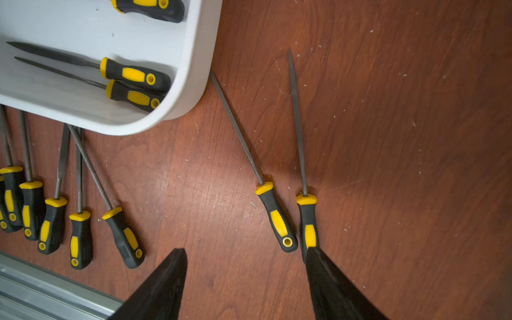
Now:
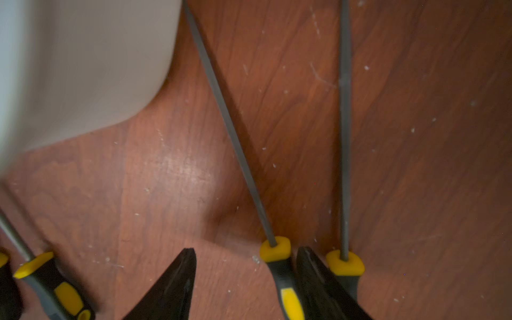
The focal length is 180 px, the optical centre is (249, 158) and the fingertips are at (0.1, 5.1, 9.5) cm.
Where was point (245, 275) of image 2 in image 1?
[246, 216]
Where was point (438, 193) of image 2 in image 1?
[356, 152]
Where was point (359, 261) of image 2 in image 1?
[314, 197]
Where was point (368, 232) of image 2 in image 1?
[320, 180]
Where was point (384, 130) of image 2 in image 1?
[319, 117]
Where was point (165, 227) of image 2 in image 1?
[196, 184]
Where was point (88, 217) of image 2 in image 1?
[148, 181]
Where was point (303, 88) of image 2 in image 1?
[273, 96]
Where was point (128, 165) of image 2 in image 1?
[177, 145]
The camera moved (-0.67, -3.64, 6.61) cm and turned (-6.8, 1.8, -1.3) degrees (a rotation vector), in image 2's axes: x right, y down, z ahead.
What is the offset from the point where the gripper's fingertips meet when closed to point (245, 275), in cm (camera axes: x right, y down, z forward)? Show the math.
Match in image 1: (246, 216)
Lens distortion: small
With the camera's turn undone = (246, 216) rotated by (6.8, -1.8, 1.3) degrees = (239, 193)
Disparity in y = 193 - 275 = -82 px
Pixels from centre = 193 - 158 = 35 px
Depth = (focal length × move down - pixels from centre × move ahead) / disparity = (180 × (-3.64) - 35 × 6.61) / (-82) = (-655.2 - 231.35) / (-82) = -886.55 / (-82) = 10.8 cm
Right of the camera ≈ -0.2 cm
Down from the camera ≈ 6.6 cm
From the fingertips = (right, down, depth) - fingertips = (-0.2, 6.6, 10.8) - (0.1, 5.1, 9.5) = (-0.3, 1.5, 1.3) cm
Between the fingers? no
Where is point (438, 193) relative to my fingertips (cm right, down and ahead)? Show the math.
Match in image 1: (356, 152)
Lens distortion: small
With the camera's turn undone = (356, 152) rotated by (6.8, -1.8, 1.3) degrees = (350, 133)
Disparity in x = 350 - 438 = -88 px
Pixels from centre = 350 - 249 = 101 px
Depth = (focal length × move right - pixels from centre × move ahead) / disparity = (180 × (-0.67) - 101 × 6.61) / (-88) = (-120.6 - 667.61) / (-88) = -788.21 / (-88) = 9.0 cm
Right of the camera = (x - centre x) × depth / focal length = (438 - 249) × 9.0 / 180 = 9.4 cm
Down from the camera = (y - centre y) × depth / focal length = (193 - 158) × 9.0 / 180 = 1.8 cm
From the fingertips = (right, down, depth) - fingertips = (9.4, 1.8, 9.0) - (0.1, 5.1, 9.5) = (9.3, -3.3, -0.5) cm
Between the fingers? no
